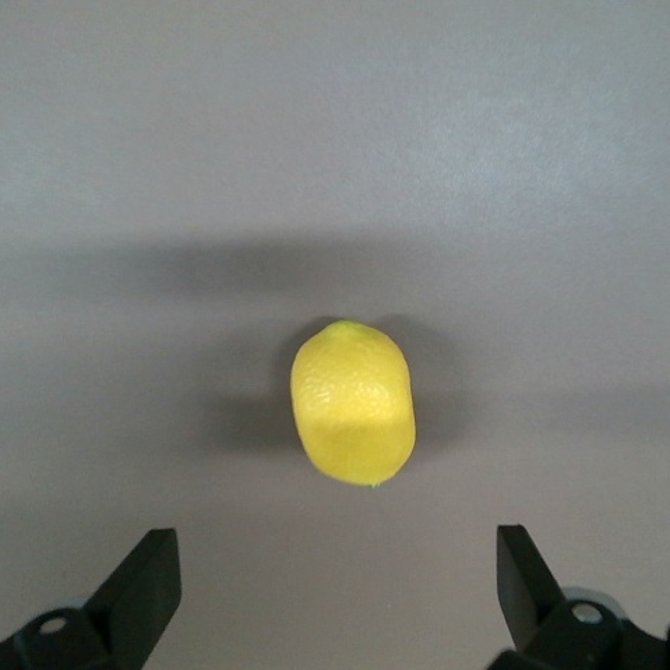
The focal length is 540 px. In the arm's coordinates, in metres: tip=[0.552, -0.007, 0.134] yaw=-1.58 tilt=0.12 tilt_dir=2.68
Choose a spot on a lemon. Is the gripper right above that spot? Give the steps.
Lemon: at (355, 405)
Where the gripper would land: (358, 431)
Offset right in the picture: about -0.001 m
Offset up in the picture: about 0.012 m
Picture right, in the arm's axes = (cos(yaw), sin(yaw)) = (cos(-1.58), sin(-1.58)) = (-0.009, -1.000)
Picture up, in the arm's axes = (-sin(yaw), cos(yaw)) = (1.000, -0.009)
Move = offset right * picture right + offset up * picture up = -0.001 * (-0.009, -1.000) + 0.012 * (1.000, -0.009) = (0.012, 0.001) m
Target = tip + move = (0.552, -0.007) + (0.012, 0.001) = (0.564, -0.006) m
Length of the move = sqrt(0.012^2 + 0.001^2) = 0.012 m
Lined up (within 0.02 m)? 0.012 < 0.02, so yes
